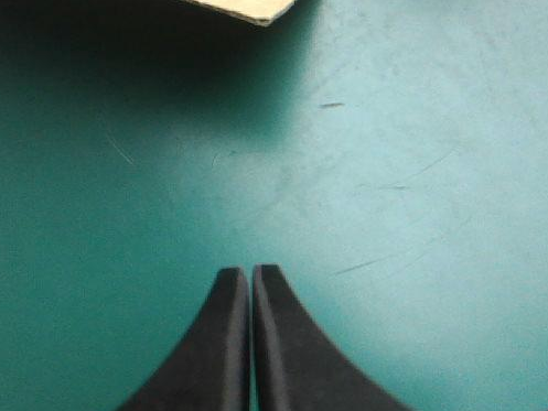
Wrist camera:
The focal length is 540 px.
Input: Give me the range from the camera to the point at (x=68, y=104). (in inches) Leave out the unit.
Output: 8.4
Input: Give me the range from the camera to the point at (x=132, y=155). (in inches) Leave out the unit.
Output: 8.2
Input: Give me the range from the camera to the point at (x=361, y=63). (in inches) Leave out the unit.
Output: 8.2
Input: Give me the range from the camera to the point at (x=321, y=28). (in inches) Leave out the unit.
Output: 8.3
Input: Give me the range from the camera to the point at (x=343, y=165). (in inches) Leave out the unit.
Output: 8.0
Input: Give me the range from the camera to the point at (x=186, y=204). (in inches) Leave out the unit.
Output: 8.1
